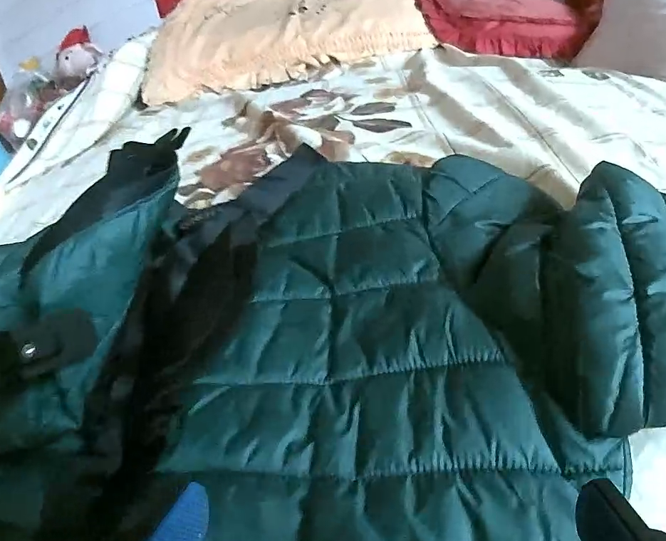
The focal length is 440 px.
### Check whether the spot at x=199, y=92 lies at a greater depth than the spot at x=139, y=210.
Yes.

### Quick one: depth of the spot at x=504, y=495? Reply in plain English.
It's roughly 13.4 cm from the lens.

### The spot at x=23, y=373 or the spot at x=533, y=75: which one is nearer the camera? Reply in plain English.
The spot at x=23, y=373 is in front.

### what is distance of the spot at x=474, y=379 to the camera
Reply in plain English.
Maybe 17.2 cm.

### What's the as-the-crow-flies distance from the spot at x=139, y=210 to the spot at x=605, y=352? Reply in plain English.
Approximately 19.4 cm.

### Quick one: depth of the spot at x=605, y=352? Reply in plain English.
That's 14.1 cm.

### Give an estimate of the distance between the spot at x=533, y=75 and the spot at x=504, y=495. Reply in plain English.
53.4 cm

